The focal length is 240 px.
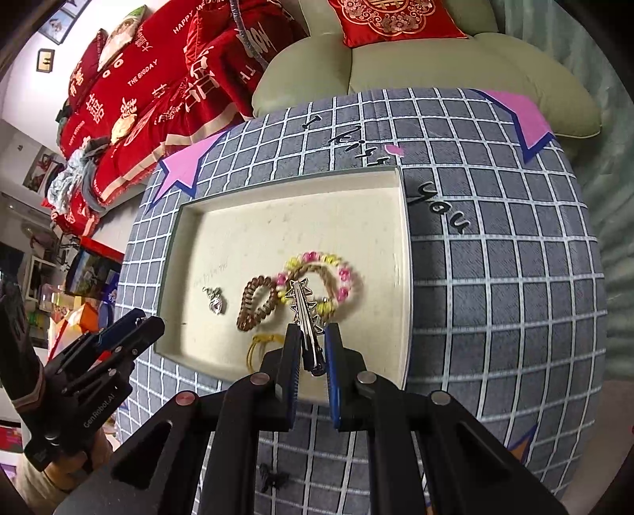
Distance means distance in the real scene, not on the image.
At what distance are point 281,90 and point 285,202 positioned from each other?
15.84 inches

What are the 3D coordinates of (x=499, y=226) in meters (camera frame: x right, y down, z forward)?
(0.190, -0.045, 0.189)

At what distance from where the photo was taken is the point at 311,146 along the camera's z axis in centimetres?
29.3

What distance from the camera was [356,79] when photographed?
45.1 cm

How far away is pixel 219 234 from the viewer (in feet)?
1.00

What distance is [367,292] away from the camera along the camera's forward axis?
0.22 meters

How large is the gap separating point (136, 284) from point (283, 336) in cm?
32.2

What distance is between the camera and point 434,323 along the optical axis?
0.19m

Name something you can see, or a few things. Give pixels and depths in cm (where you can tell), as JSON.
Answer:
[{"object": "silver star hair clip", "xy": [302, 306], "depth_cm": 13.9}, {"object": "tray", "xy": [401, 222]}, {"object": "bracelet", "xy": [320, 277]}]

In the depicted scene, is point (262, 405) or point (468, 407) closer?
point (262, 405)

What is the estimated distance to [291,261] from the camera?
0.24m

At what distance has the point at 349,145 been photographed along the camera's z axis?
27.1cm

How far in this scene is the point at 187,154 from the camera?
1.359ft

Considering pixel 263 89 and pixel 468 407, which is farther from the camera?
pixel 263 89

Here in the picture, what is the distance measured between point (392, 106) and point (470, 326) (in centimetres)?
29.1

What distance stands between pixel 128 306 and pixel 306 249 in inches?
14.25

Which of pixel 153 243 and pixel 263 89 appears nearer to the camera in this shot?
pixel 153 243

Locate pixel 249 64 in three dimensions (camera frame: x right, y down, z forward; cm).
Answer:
(-19.3, -64.9, 54.4)
